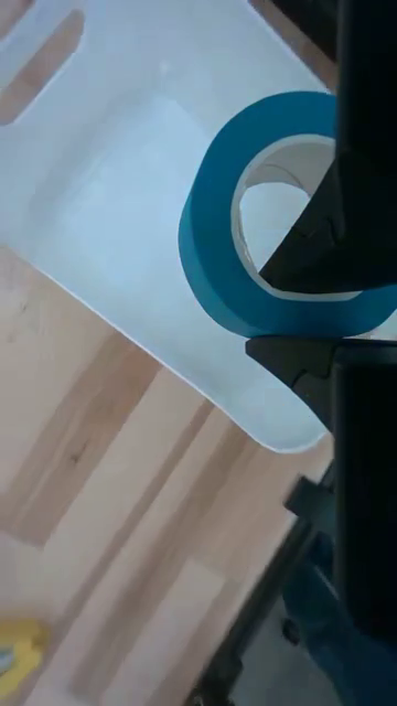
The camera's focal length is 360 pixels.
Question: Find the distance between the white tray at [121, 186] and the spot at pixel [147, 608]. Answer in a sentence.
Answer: The straight-line distance between the white tray at [121, 186] and the spot at pixel [147, 608] is 26.8 centimeters.

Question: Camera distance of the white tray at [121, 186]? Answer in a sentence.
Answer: In camera coordinates, the white tray at [121, 186] has a depth of 21.3 centimeters.

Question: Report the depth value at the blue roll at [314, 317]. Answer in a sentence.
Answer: The picture puts the blue roll at [314, 317] at a depth of 8.8 centimeters.

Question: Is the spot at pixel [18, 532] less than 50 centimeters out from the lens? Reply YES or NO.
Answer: YES

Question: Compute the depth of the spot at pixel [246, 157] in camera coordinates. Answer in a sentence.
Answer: From the lens, the spot at pixel [246, 157] is about 9.1 centimeters away.

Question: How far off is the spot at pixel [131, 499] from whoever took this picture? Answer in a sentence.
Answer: From the look of it, the spot at pixel [131, 499] is 22.8 centimeters from the camera.

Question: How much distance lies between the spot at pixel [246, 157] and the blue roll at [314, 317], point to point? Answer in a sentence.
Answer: Measured in 3D, the distance from the spot at pixel [246, 157] to the blue roll at [314, 317] is 4.4 centimeters.

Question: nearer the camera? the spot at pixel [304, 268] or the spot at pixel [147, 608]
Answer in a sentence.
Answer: In the depth comparison of the spot at pixel [304, 268] and the spot at pixel [147, 608], the closer one is the spot at pixel [304, 268].

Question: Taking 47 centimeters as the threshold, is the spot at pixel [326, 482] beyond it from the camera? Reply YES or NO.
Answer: NO

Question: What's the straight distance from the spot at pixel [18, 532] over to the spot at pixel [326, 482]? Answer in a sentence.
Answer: The vector from the spot at pixel [18, 532] to the spot at pixel [326, 482] has a length of 20.3 centimeters.

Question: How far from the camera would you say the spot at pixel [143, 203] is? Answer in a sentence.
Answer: Along the camera's viewing axis, the spot at pixel [143, 203] is 21.6 centimeters out.

